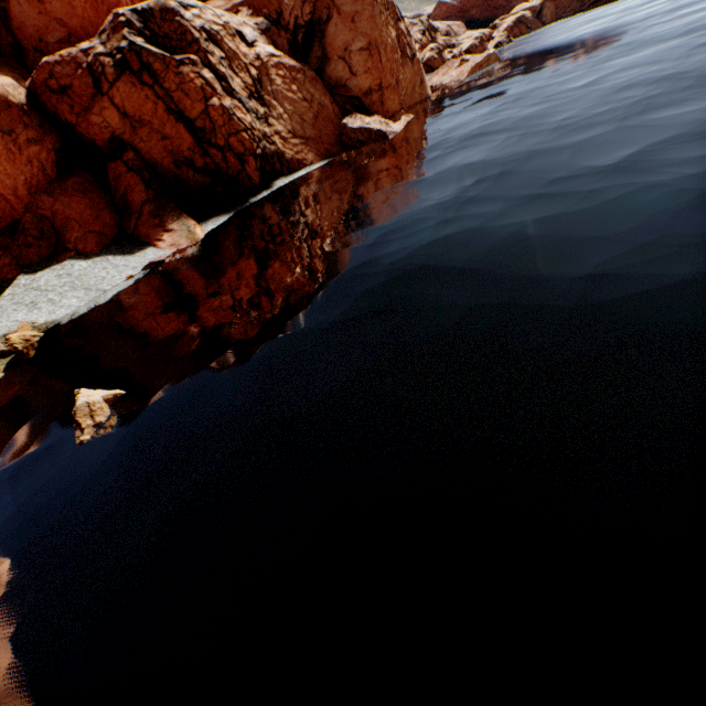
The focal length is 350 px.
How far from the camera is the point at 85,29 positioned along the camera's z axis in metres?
31.8

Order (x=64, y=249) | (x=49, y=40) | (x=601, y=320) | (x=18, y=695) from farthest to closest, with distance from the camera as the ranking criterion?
1. (x=49, y=40)
2. (x=64, y=249)
3. (x=601, y=320)
4. (x=18, y=695)

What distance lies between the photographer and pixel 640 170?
15328mm

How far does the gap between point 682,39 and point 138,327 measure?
50322 mm

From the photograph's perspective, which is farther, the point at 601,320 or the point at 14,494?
the point at 14,494

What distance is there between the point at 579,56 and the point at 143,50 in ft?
146

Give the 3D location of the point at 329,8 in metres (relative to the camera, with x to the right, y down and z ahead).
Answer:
(-2.62, -38.12, 39.03)

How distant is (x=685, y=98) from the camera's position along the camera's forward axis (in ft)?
66.4

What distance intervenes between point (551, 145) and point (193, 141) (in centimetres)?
2893

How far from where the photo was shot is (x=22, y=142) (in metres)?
28.2

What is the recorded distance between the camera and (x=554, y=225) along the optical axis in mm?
14047

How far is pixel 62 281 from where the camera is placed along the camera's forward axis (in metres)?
26.5

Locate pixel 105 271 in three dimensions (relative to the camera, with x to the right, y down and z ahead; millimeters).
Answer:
(-18833, -6166, 26844)

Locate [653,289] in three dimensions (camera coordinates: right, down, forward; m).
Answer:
(8.42, -1.78, 9.89)

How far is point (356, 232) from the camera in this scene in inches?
773

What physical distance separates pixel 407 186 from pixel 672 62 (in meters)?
23.7

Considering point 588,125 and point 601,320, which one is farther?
point 588,125

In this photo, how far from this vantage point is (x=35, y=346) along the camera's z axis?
831 inches

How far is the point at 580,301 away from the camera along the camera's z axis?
10.4 m

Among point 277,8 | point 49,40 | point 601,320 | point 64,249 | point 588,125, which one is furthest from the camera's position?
point 277,8

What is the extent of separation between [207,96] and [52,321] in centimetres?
2281

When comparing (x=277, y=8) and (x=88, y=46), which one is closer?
(x=88, y=46)

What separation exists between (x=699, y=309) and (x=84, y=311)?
30.3 m
